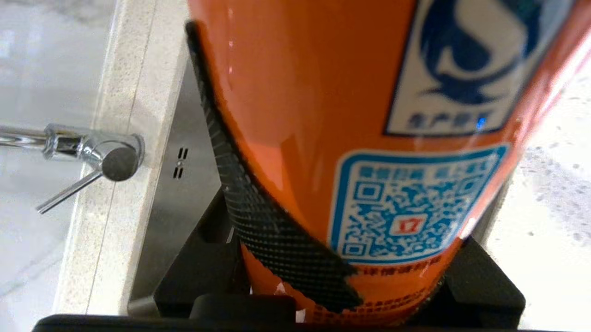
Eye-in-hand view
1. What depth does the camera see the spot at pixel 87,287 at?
about 0.497 m
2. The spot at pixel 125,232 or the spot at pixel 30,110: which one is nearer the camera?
the spot at pixel 30,110
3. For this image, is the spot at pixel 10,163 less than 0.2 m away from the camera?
no
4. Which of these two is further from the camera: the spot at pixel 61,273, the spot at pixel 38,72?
the spot at pixel 61,273
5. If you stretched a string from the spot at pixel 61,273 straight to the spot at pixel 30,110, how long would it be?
about 0.260 m
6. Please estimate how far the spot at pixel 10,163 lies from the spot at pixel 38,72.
about 0.122 m
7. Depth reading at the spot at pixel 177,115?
about 0.426 m
